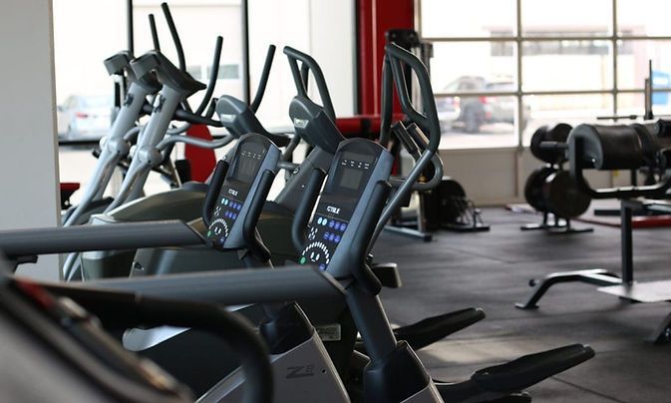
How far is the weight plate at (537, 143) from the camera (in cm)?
809.4
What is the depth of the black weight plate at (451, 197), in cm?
990.2
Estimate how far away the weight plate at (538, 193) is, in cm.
903.1
